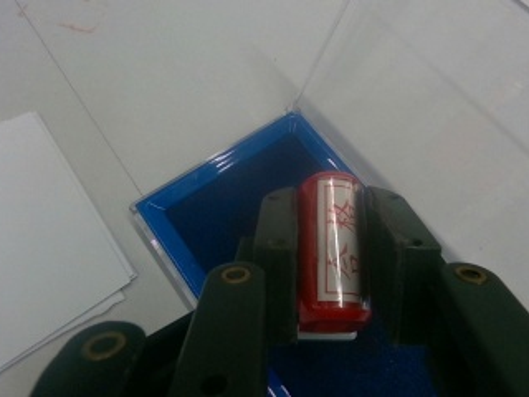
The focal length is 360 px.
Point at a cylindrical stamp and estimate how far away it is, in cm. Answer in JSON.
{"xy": [334, 308], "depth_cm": 8.4}
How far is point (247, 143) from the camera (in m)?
0.159
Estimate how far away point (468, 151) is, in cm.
19.0
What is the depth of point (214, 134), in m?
0.179
